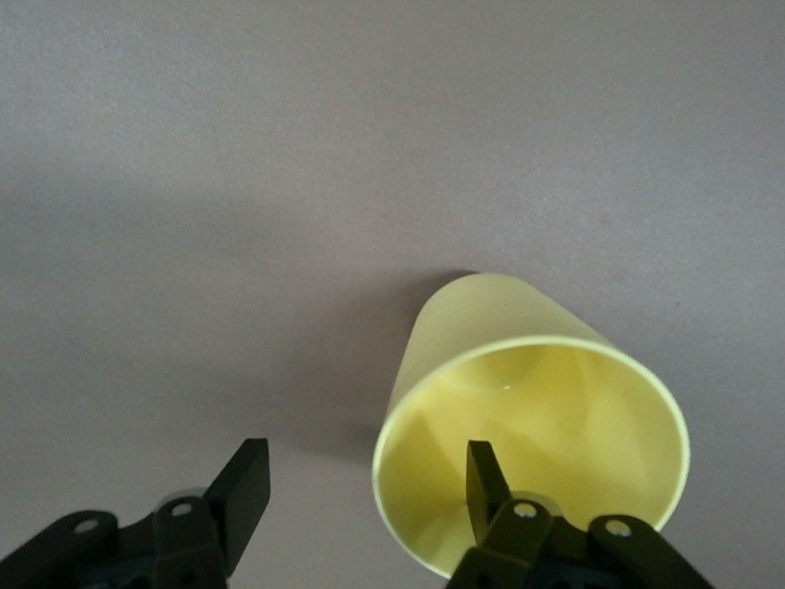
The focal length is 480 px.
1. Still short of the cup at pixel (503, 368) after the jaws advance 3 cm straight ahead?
No.
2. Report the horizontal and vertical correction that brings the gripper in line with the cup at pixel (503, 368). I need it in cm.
Right by 5.0 cm, up by 3.6 cm.
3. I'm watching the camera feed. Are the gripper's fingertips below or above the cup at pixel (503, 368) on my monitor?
Below.
